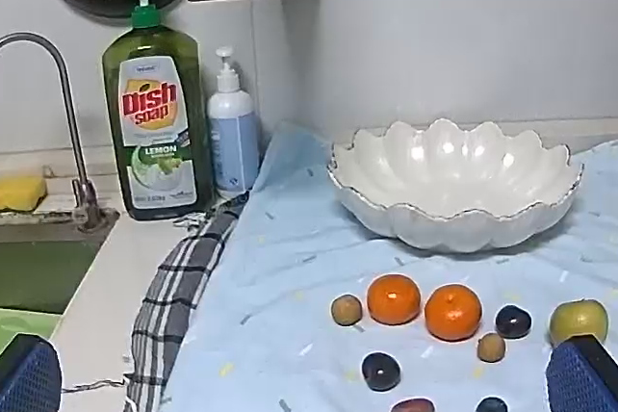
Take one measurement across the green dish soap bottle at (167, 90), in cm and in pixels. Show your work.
True span ≈ 11.0 cm
Endpoints: (107, 98), (201, 86)
Span in the image = sqrt((201 - 107)^2 + (98 - 86)^2) = 95 px
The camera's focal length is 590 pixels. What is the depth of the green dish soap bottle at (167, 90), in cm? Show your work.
Distance = focal length * true span / span in the image = 590 * 11.0 / 95 = 68.3 cm
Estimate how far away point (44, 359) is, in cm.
10.3
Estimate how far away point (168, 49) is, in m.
0.638
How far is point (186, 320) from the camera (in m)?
0.503
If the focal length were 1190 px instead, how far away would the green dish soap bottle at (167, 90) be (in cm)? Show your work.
Distance = focal length * true span / span in the image = 1190 * 11.0 / 95 = 137.8 cm
